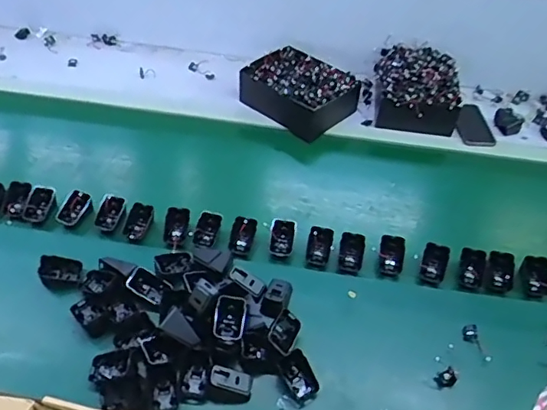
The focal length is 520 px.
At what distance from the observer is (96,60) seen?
134.5 cm

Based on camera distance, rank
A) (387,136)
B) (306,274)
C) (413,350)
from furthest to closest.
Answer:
(387,136) → (306,274) → (413,350)

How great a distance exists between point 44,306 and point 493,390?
2.378 feet

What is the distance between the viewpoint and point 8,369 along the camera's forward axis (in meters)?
0.79

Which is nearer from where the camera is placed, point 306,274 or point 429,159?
point 306,274

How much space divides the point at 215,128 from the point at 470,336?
2.337ft

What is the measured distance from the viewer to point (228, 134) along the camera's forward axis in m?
1.22

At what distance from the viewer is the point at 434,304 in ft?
2.98

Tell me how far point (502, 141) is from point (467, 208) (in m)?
0.24

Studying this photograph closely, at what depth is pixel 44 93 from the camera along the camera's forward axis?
1.28 metres

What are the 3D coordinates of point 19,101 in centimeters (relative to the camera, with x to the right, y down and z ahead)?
(-62.9, -25.7, 129.2)

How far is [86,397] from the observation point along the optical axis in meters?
0.76

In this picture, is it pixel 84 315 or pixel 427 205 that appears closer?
pixel 84 315

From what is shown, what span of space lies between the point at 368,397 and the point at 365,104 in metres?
0.73

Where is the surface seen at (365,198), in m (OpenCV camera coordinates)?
(0.190, -0.014, 1.084)

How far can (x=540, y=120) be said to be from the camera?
1304mm

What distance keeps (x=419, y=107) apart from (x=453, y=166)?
0.15m

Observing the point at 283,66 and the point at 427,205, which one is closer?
the point at 427,205

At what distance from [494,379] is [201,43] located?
1.36m

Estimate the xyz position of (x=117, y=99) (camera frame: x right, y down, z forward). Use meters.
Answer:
(-0.374, -0.255, 1.252)

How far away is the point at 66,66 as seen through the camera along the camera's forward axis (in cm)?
133.1

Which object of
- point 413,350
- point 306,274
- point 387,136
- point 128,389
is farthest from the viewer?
point 387,136

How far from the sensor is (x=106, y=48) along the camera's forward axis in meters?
1.39
